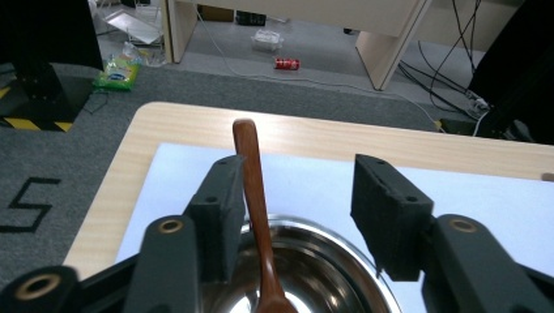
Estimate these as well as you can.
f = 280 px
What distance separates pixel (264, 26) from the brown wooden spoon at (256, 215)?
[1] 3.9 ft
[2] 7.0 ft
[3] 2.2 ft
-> [2] 7.0 ft
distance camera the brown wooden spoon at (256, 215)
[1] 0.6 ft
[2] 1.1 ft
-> [1] 0.6 ft
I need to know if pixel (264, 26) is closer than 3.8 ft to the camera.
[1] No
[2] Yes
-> [1] No
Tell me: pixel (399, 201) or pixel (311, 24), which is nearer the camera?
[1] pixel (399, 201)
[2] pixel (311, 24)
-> [1] pixel (399, 201)
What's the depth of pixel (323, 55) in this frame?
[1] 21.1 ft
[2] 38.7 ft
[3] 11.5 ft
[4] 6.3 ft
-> [4] 6.3 ft
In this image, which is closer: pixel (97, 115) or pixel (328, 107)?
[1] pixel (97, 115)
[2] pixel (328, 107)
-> [1] pixel (97, 115)
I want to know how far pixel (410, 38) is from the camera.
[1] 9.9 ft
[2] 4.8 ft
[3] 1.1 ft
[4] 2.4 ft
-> [2] 4.8 ft
